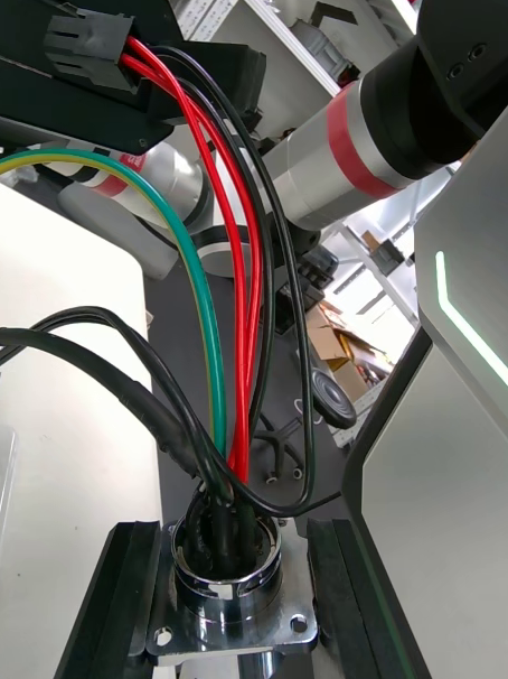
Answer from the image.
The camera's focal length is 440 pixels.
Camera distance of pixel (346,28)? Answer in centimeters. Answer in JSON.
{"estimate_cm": 249.2}

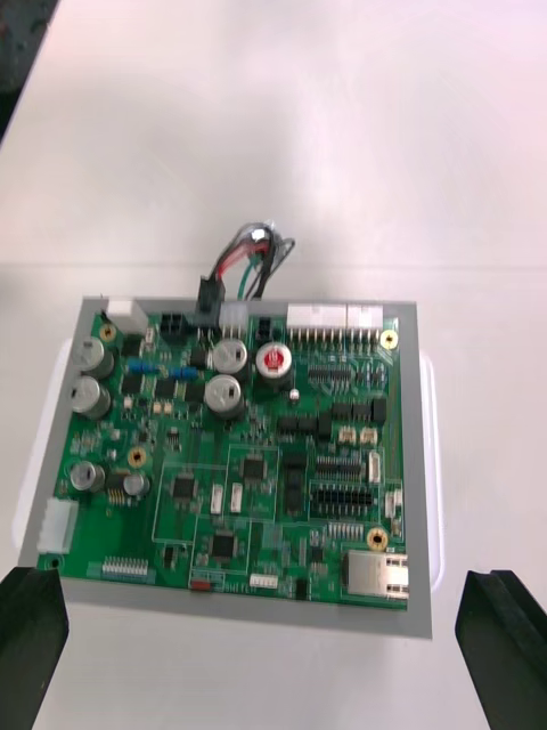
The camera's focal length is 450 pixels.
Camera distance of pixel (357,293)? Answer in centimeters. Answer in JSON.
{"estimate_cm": 40.8}

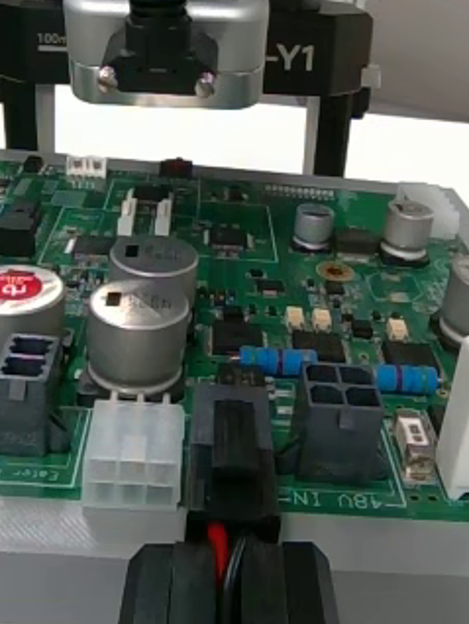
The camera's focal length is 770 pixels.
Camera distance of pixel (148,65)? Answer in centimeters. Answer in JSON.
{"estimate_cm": 14.1}

